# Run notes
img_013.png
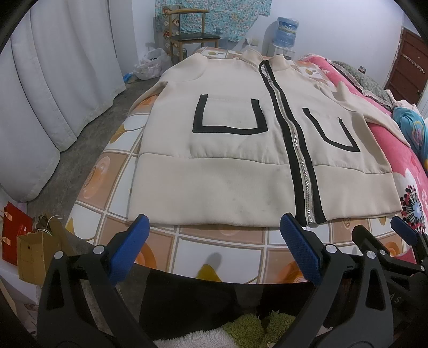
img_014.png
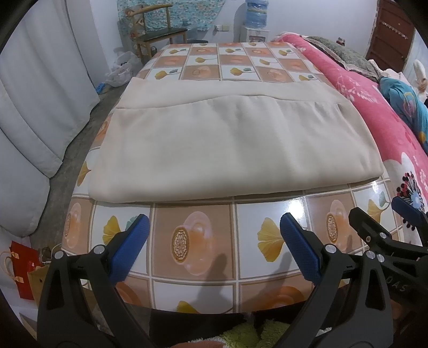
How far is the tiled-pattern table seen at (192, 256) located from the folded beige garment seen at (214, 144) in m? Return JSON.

{"result_m": 0.134}

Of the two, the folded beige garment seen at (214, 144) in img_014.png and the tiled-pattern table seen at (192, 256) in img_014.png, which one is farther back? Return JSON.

{"result": "folded beige garment"}

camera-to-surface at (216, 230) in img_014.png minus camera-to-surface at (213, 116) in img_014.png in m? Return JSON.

{"result_m": -0.037}

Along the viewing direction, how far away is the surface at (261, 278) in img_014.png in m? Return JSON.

{"result_m": 0.149}

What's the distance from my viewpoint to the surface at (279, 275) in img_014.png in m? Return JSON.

{"result_m": 0.149}

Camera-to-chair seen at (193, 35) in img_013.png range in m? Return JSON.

{"result_m": 1.168}

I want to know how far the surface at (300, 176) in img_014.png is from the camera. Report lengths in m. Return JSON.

{"result_m": 0.175}

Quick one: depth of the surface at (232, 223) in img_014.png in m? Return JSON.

{"result_m": 0.184}

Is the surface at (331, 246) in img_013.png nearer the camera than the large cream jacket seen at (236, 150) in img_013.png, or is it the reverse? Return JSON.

{"result": "surface at (331, 246) in img_013.png"}

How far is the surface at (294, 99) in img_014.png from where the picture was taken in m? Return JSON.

{"result_m": 0.241}

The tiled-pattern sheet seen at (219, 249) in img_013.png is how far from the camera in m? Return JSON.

{"result_m": 0.151}

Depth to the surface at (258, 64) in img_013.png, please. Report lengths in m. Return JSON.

{"result_m": 0.438}

